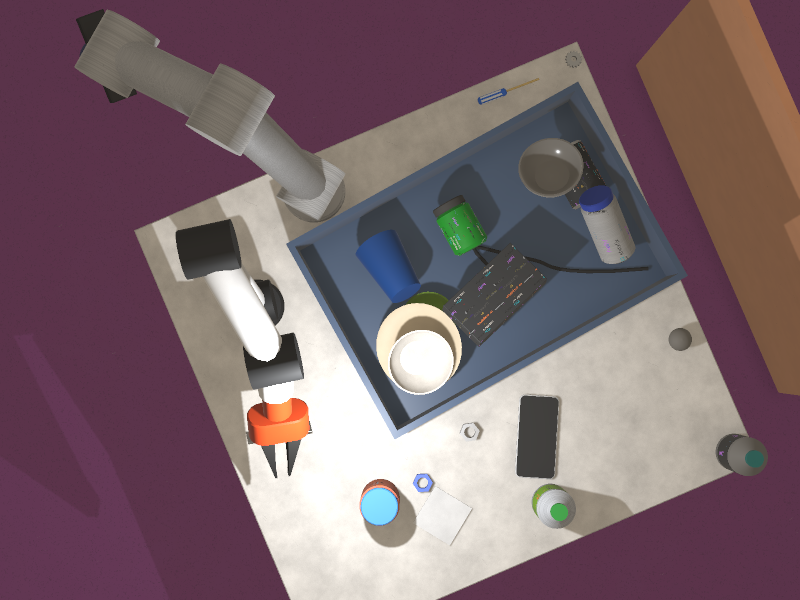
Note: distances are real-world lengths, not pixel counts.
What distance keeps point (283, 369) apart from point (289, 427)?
0.486ft

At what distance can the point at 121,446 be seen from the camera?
3.356m

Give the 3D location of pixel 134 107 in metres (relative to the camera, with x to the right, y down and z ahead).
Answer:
(-0.656, -0.476, 3.381)

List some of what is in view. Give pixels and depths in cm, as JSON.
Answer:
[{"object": "bowl", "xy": [420, 362], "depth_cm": 250.8}]

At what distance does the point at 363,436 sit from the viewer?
100.70 inches

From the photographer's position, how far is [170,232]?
2570 millimetres

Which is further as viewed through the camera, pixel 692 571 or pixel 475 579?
pixel 692 571

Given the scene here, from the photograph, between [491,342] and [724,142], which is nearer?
[491,342]

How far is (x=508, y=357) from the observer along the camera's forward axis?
2.559m

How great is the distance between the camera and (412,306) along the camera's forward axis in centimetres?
250.7

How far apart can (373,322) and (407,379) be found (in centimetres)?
13.5

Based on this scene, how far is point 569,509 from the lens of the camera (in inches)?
95.61

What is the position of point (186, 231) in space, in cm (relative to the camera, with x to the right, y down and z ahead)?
(-31.1, -10.0, 199.1)

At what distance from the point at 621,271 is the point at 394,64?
3.511 ft

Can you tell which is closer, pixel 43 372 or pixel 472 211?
pixel 472 211

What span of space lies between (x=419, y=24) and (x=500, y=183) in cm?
95.0

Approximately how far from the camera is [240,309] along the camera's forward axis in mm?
2042

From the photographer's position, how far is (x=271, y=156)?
209.1 centimetres
